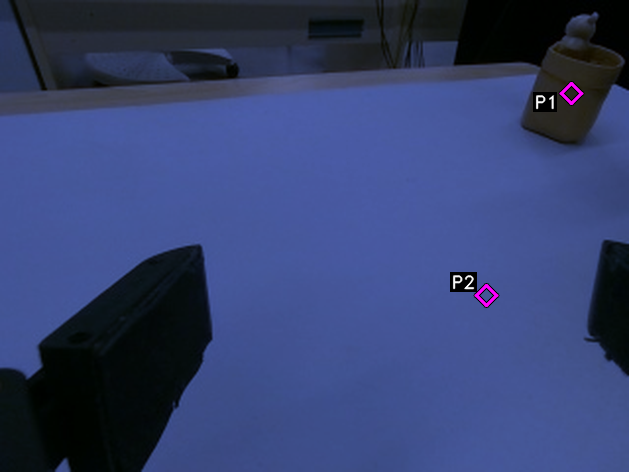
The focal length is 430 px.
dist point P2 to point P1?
It's about 248 mm.

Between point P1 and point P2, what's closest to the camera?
Pretty sure it's point P2.

